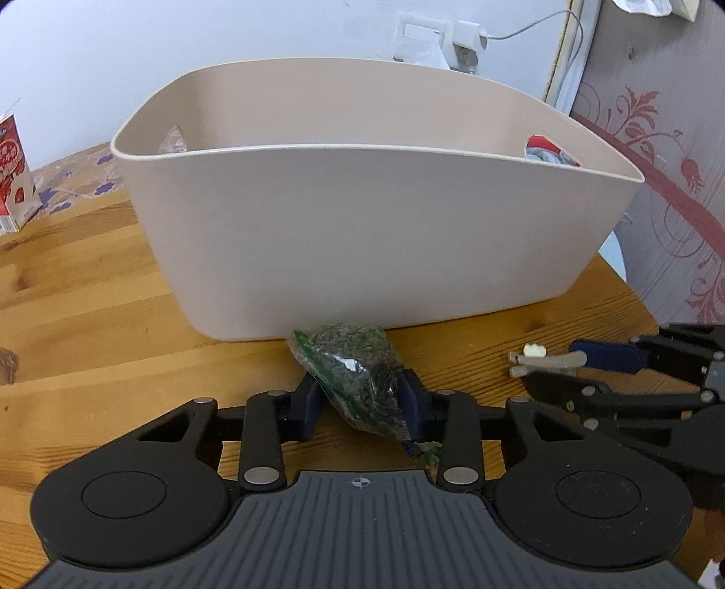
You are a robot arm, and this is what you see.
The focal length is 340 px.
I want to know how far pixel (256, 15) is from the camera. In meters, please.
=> 0.350 meters
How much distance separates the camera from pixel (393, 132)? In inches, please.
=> 11.6 inches
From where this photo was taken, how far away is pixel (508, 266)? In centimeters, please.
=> 16.6 centimeters
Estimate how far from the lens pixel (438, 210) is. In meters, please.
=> 0.122 meters
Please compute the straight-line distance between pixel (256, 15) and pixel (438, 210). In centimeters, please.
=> 48.2 centimeters
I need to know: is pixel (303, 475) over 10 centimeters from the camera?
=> no
